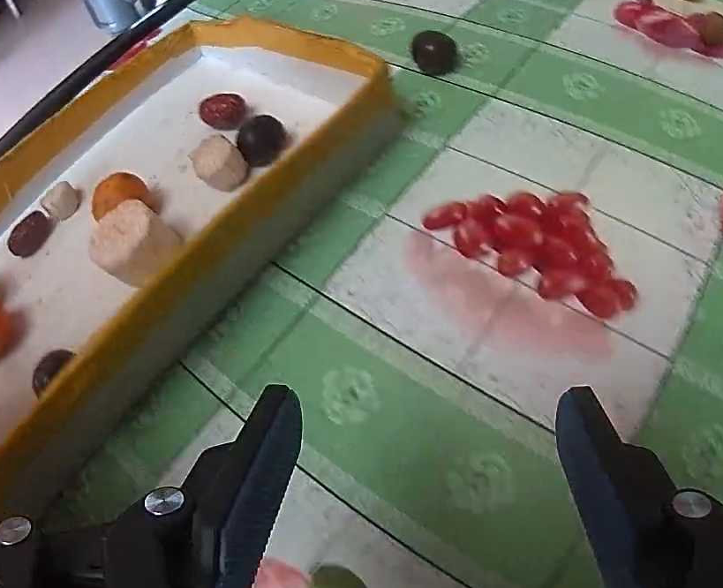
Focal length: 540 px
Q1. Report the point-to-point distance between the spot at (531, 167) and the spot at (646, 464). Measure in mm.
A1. ~180 millimeters.

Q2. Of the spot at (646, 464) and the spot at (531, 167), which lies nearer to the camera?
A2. The spot at (646, 464).

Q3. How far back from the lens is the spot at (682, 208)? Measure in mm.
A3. ~207 millimeters.

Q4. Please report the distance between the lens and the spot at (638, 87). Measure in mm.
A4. ~251 millimeters.

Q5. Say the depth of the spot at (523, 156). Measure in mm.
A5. ~240 millimeters.

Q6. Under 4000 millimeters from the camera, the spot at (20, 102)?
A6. Yes.

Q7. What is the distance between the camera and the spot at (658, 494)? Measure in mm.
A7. ~74 millimeters.

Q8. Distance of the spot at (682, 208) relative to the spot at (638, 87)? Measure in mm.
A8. ~87 millimeters.

